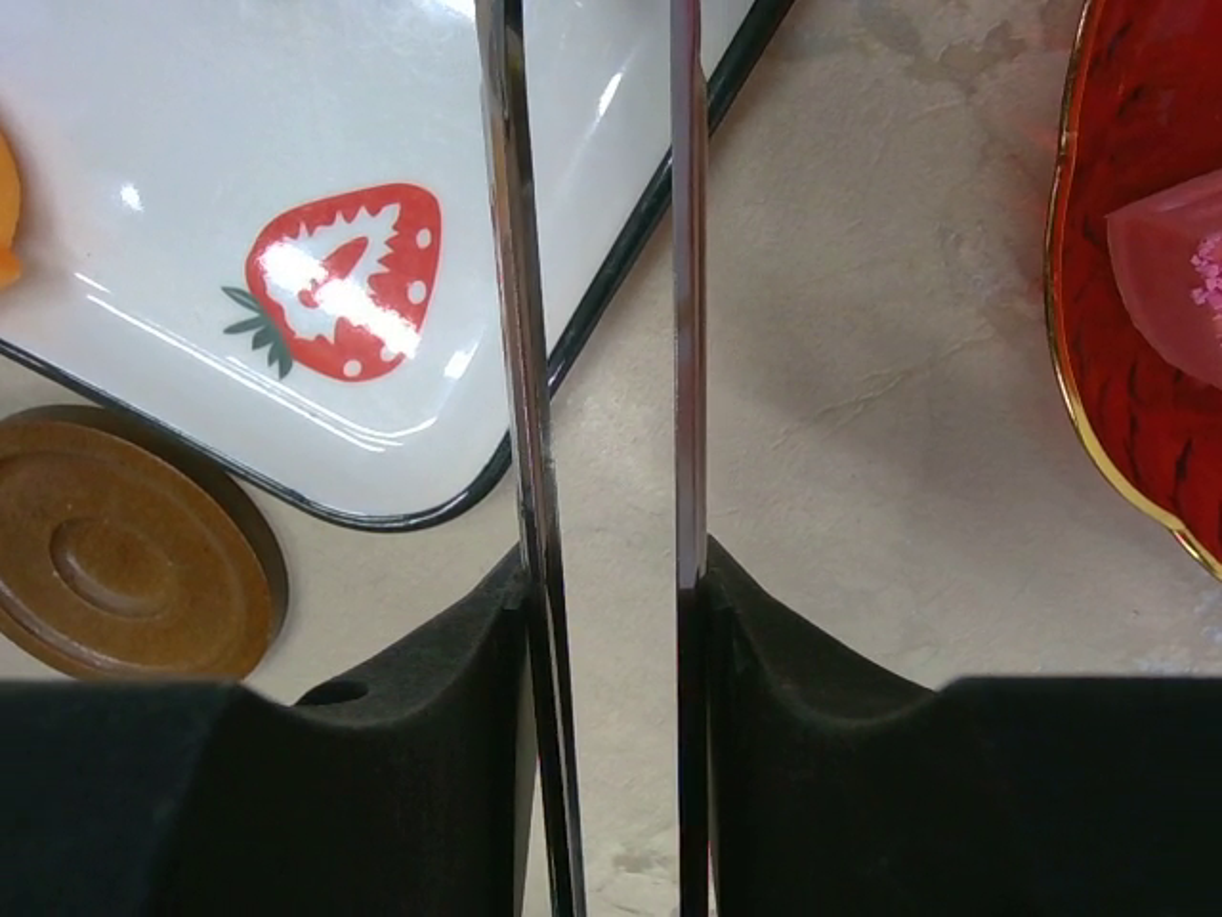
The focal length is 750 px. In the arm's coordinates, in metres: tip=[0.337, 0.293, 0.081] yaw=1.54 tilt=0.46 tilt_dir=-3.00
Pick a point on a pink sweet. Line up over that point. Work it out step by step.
Pink sweet: at (1165, 239)
Spot straight below the gripper: (639, 423)
Gap right in the image ~ 0.108 m
Gap up in the image ~ 0.055 m
Image right, in the arm's axes = (cos(yaw), sin(yaw)) = (cos(1.54), sin(1.54)) = (0.031, 1.000)
Image up, in the arm's axes = (-sin(yaw), cos(yaw)) = (-1.000, 0.031)
Move = gap right * image right + gap up * image up = 0.108 * (0.031, 1.000) + 0.055 * (-1.000, 0.031) = (-0.052, 0.110) m
New position = tip + move = (0.337, 0.293) + (-0.052, 0.110) = (0.285, 0.403) m
Length of the move = sqrt((-0.052)**2 + 0.110**2) = 0.122 m
Lined up before the move (within 0.02 m)? 0.122 >= 0.02, so no
